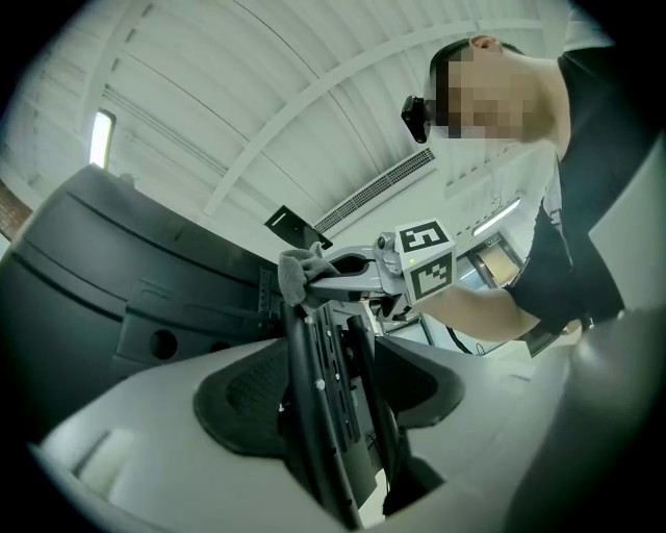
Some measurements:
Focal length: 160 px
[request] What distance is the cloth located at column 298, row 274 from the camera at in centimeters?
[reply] Close to 19.4 centimeters.
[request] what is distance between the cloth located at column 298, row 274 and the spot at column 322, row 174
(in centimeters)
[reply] Around 151.9 centimeters, point to point.
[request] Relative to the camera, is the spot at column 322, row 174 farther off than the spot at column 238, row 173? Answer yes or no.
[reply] yes
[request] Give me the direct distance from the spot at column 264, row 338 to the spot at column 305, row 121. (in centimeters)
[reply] roughly 149.5 centimeters
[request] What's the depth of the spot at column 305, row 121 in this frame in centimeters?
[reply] Roughly 100.4 centimeters.
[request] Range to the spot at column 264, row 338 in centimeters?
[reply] Around 20.9 centimeters.
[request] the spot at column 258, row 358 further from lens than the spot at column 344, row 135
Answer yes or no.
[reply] no
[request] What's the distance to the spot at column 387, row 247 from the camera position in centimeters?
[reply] Depth: 20.6 centimeters.
